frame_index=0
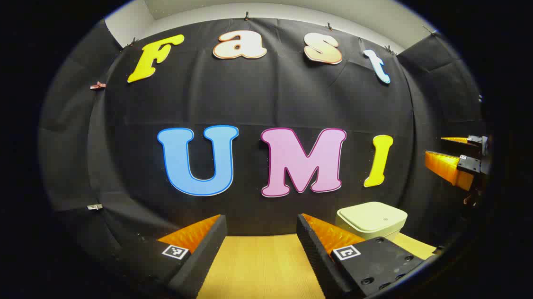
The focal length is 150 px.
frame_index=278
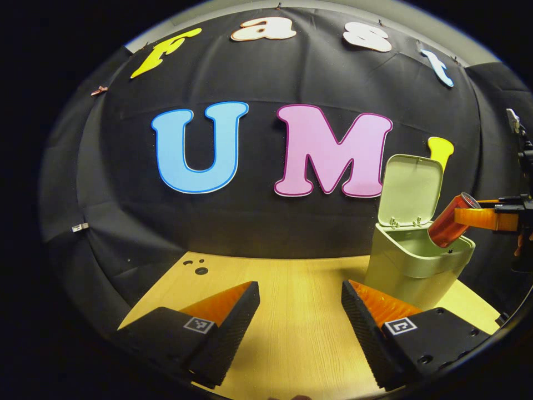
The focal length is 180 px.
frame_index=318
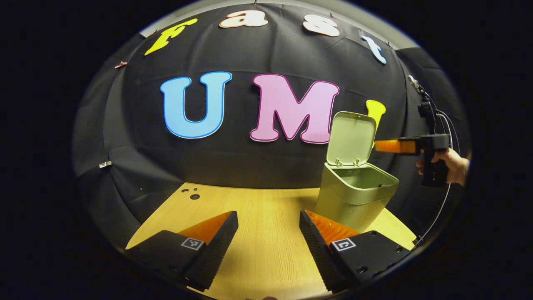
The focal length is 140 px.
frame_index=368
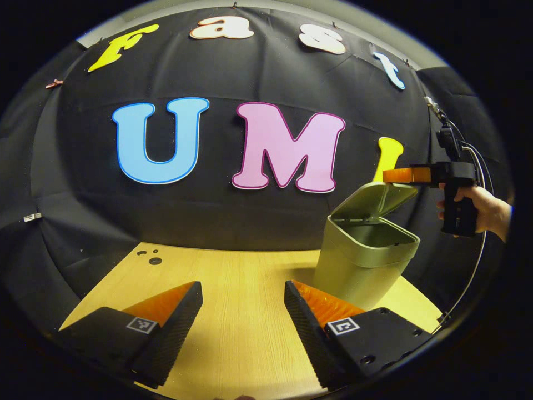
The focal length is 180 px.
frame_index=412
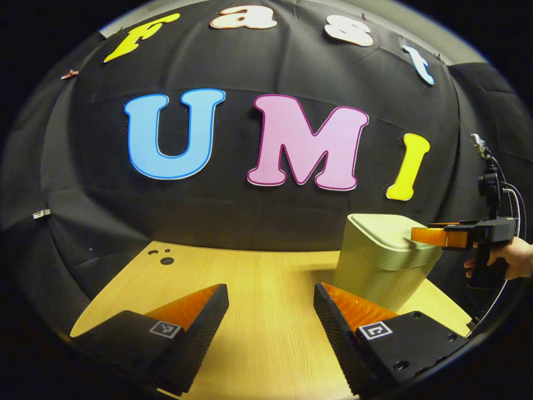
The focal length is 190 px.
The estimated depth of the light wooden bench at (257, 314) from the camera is 14.9 in.
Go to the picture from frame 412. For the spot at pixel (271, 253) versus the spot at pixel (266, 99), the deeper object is the spot at pixel (271, 253).
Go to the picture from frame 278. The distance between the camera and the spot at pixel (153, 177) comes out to 20.8 in.
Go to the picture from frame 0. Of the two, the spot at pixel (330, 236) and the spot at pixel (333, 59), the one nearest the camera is the spot at pixel (330, 236).
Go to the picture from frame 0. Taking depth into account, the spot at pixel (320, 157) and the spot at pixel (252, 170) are 10.9 in apart.
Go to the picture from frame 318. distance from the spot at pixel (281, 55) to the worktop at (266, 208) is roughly 29.3 in
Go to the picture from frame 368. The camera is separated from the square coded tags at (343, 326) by 2.6 in.
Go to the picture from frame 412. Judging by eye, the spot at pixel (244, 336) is 11.9 in from the camera.
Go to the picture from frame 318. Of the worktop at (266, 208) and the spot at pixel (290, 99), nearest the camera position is the spot at pixel (290, 99).
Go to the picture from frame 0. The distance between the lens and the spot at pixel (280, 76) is 21.7 in.
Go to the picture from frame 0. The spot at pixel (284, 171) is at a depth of 22.7 in.
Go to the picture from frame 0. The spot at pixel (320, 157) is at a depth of 23.1 in.
